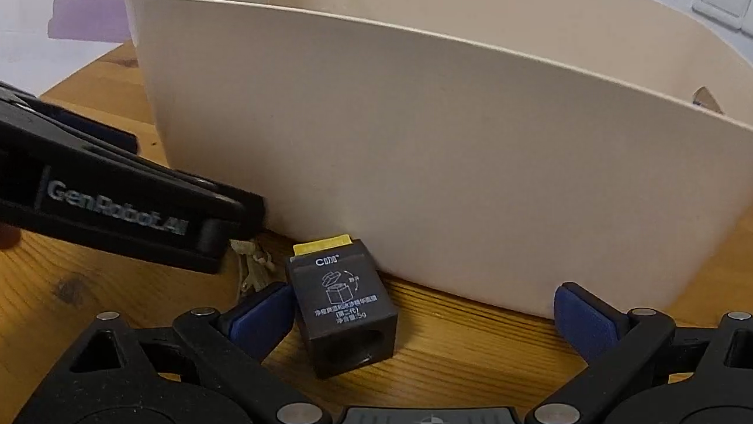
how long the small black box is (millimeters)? Roughly 48 millimeters
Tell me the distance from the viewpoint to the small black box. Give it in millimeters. Roughly 145 millimeters
